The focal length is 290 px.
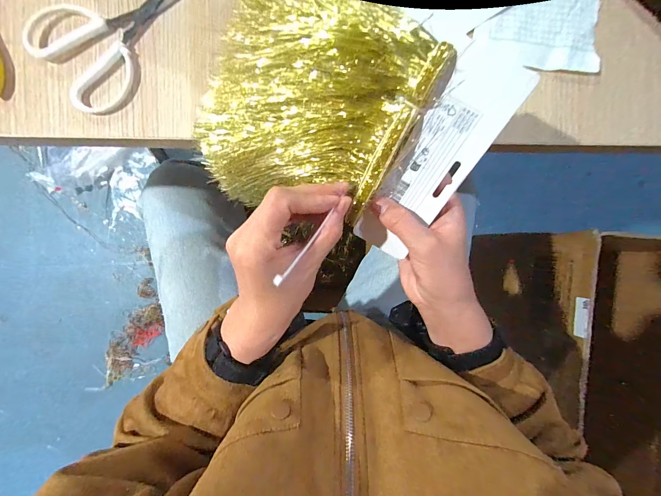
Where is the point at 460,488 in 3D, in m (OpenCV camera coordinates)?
(0.088, 0.163, 0.195)

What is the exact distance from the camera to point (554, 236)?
521 millimetres

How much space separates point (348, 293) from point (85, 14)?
0.468 metres

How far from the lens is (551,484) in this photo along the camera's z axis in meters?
0.181

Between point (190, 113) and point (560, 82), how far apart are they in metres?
0.364

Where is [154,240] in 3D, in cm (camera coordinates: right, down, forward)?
(-28.0, -1.2, 45.9)

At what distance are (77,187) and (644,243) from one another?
1566 mm

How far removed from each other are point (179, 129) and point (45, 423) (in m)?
1.356

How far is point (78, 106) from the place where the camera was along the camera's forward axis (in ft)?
0.875

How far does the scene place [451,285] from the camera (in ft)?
0.786

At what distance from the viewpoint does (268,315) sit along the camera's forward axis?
0.776 ft

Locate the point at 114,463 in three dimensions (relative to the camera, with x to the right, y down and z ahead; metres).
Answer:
(-0.167, 0.166, 0.223)

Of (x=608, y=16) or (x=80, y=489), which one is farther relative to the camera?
(x=608, y=16)

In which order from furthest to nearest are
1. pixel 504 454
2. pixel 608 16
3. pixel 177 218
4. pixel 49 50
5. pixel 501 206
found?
1. pixel 501 206
2. pixel 177 218
3. pixel 608 16
4. pixel 49 50
5. pixel 504 454

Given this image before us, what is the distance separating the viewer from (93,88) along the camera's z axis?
26.9cm

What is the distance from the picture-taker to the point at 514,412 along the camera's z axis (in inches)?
10.64

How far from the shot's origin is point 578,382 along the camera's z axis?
44.1 centimetres

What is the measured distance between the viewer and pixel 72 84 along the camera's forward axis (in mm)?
267

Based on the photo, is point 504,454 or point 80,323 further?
point 80,323

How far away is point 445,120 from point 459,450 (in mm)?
240

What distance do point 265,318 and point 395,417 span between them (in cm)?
13.7

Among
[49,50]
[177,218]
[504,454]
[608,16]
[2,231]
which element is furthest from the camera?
[2,231]

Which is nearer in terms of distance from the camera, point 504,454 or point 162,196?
point 504,454
